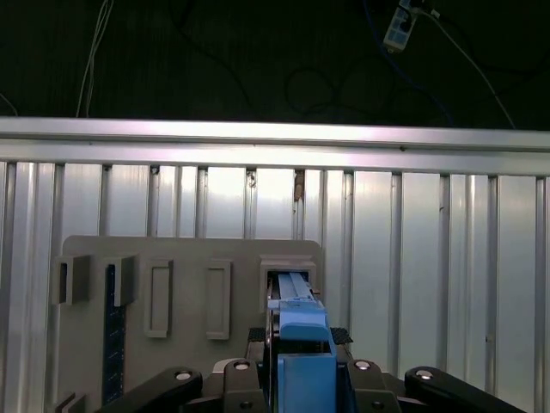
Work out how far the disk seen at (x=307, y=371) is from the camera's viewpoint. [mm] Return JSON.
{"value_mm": 114}

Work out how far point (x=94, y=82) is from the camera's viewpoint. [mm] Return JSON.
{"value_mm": 1135}

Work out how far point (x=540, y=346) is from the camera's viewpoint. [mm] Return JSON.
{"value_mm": 277}

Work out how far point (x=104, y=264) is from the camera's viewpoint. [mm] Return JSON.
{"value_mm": 246}

